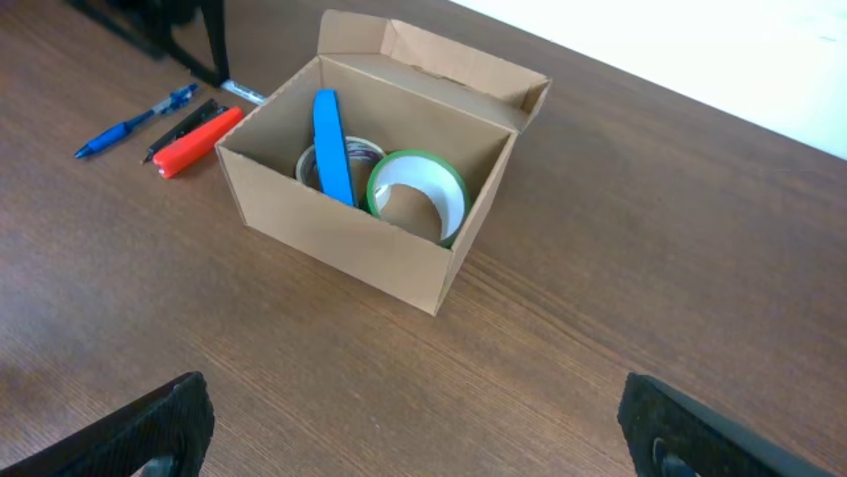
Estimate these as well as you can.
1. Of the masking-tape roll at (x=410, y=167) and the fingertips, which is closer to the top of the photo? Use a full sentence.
The masking-tape roll at (x=410, y=167) is nearer the top of the photo than the fingertips.
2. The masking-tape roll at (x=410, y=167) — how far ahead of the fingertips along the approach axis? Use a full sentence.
The gripper's remaining advance to be level with the masking-tape roll at (x=410, y=167) is 29.5 centimetres.
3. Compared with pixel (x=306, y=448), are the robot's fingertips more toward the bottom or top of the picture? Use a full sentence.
The robot's fingertips are closer to the top edge than pixel (x=306, y=448).
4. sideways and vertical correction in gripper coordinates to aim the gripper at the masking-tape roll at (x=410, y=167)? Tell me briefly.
It's 1.0 centimetres left and 3.0 centimetres down.
